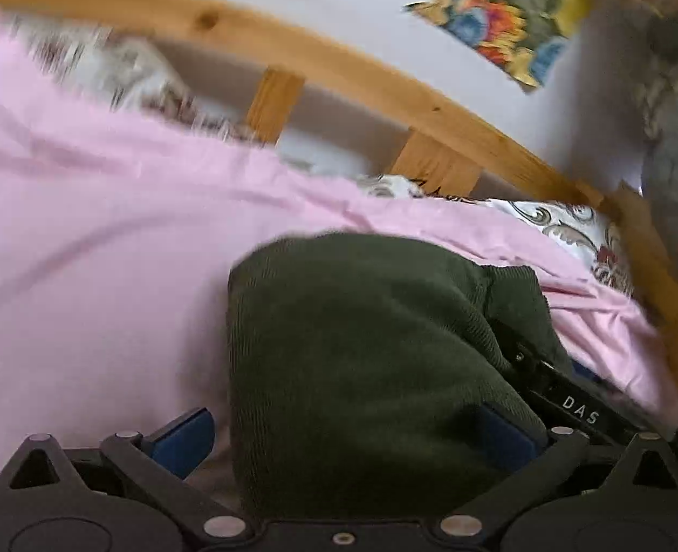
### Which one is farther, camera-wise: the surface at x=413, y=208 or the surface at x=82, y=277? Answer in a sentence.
The surface at x=413, y=208 sits farther back.

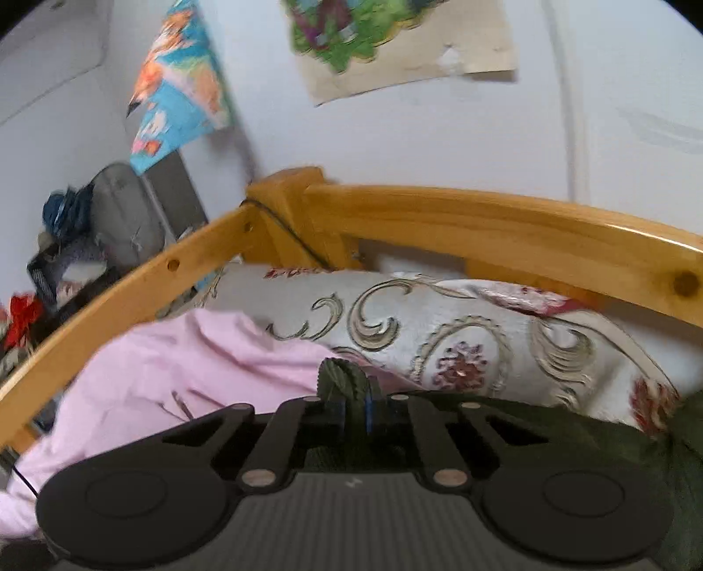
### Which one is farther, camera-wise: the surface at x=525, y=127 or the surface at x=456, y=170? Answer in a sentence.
The surface at x=456, y=170 sits farther back.

